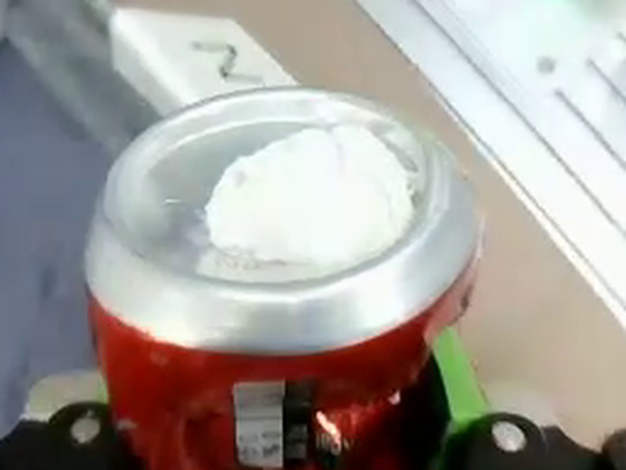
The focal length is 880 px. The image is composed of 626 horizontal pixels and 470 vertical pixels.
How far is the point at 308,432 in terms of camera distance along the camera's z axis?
0.391 feet

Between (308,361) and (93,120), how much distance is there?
291 millimetres

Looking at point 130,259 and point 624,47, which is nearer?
point 130,259

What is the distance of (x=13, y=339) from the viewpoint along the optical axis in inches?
14.45

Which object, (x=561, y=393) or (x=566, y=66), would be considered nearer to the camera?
(x=561, y=393)

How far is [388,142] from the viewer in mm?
129

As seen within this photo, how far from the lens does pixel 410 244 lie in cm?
11.5

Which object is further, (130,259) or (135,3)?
(135,3)

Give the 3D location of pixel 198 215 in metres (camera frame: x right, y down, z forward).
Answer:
(-0.016, -0.003, 0.123)

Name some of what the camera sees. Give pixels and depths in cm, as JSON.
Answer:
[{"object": "can", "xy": [286, 334], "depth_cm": 10.9}]

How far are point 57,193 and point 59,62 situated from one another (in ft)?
0.197

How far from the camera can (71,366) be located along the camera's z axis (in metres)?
0.365

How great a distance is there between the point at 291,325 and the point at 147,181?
32 millimetres

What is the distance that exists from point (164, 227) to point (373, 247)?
0.028m

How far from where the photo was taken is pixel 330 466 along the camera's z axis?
0.125 metres

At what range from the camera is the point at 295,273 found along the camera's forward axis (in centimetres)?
11.4

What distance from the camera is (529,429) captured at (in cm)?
11.4

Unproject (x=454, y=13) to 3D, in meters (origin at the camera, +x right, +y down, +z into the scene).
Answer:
(0.090, -0.136, 0.536)
